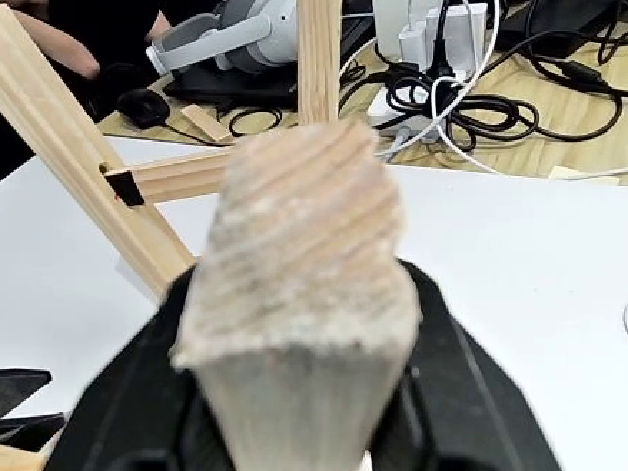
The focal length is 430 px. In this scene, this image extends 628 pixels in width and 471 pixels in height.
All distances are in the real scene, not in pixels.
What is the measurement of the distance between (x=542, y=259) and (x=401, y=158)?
16.6cm

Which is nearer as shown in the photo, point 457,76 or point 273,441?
point 273,441

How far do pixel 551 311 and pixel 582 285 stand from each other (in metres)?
0.028

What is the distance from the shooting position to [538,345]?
256 mm

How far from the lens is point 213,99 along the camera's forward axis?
0.609 m

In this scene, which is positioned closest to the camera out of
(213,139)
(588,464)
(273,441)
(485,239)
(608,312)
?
(273,441)

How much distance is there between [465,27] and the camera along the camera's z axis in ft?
1.442

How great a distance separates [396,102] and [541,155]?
14.7 cm

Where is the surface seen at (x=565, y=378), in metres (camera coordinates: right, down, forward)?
(0.137, 0.078, 0.240)

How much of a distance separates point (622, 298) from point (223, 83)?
0.525m

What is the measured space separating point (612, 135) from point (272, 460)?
1.343 ft

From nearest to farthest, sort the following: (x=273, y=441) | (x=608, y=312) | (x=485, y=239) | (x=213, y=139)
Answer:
(x=273, y=441), (x=608, y=312), (x=485, y=239), (x=213, y=139)

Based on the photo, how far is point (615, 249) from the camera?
0.286 meters

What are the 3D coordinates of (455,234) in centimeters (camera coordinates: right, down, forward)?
(10.5, -0.1, 32.5)

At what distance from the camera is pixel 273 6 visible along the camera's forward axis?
53.3 centimetres

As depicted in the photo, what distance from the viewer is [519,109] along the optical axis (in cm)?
41.9

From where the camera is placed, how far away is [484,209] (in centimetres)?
33.6

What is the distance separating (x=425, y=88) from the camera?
16.77 inches

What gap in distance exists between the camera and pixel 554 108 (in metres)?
0.411

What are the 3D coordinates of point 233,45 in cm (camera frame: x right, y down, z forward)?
(-10.6, -25.1, 56.7)

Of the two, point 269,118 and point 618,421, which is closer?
point 618,421

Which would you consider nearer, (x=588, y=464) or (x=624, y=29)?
(x=588, y=464)

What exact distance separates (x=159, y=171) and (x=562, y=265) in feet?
0.850
